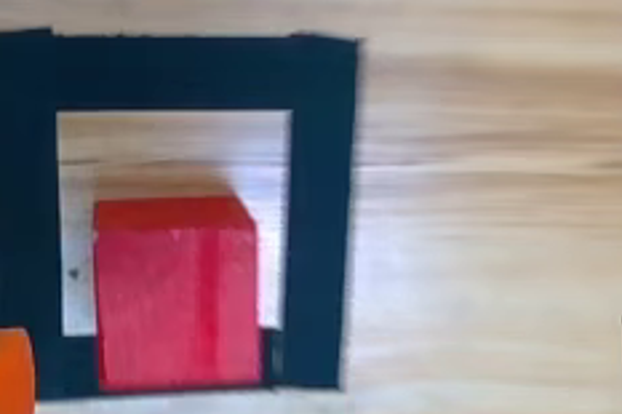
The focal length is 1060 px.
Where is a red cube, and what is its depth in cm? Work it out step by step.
Pixel: (172, 260)
Opposite edges: (172, 198), (180, 388)
Apparent size = √((180 - 172)² + (388 - 198)²) = 190 px
Actual size ≈ 4.9 cm
Distance from the camera = focal length · actual size / apparent size = 1060 · 4.9 / 190 = 27.3 cm
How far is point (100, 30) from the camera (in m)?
0.274
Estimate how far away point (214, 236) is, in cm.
25.1
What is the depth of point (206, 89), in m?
0.283
